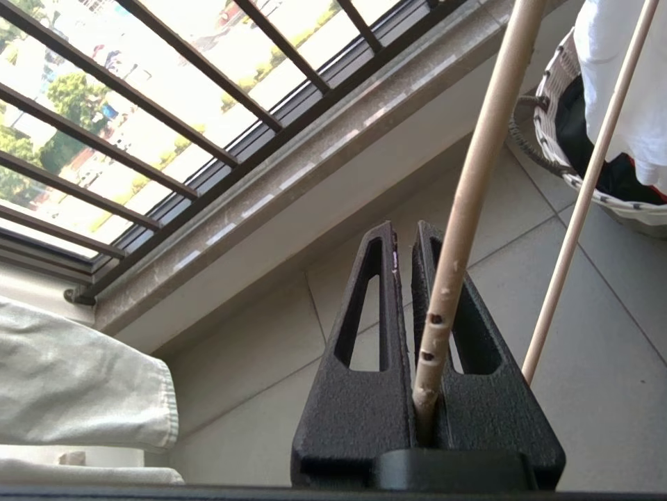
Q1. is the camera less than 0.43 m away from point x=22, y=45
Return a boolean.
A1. False

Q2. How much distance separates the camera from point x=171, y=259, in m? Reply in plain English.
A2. 1.151 m or so.

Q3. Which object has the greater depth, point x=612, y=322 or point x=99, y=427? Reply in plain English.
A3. It would be point x=612, y=322.

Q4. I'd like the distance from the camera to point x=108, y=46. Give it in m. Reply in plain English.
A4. Roughly 0.783 m from the viewpoint.

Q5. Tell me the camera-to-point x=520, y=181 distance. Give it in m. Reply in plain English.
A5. Roughly 0.986 m from the viewpoint.

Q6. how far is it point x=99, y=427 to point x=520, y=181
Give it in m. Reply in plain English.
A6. Looks like 0.899 m.

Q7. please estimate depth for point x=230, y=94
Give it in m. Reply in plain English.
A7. It's 0.870 m away.

